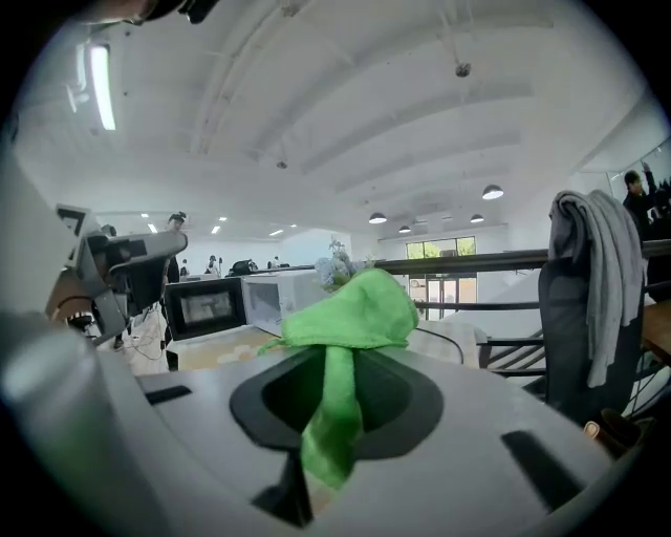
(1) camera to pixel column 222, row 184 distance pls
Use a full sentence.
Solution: Pixel column 222, row 184 is at a depth of 2.9 m.
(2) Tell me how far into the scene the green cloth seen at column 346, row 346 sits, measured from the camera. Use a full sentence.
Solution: From where the picture was taken, the green cloth seen at column 346, row 346 is about 0.1 m away.
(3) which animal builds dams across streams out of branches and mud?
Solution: beavers build dams out of branches and mud.
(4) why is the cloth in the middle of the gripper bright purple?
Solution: it isn't purple, the cloth there is bright green.
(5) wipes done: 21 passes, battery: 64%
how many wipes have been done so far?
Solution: 21 passes
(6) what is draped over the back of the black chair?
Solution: a grey cloth
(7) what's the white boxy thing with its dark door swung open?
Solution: a microwave
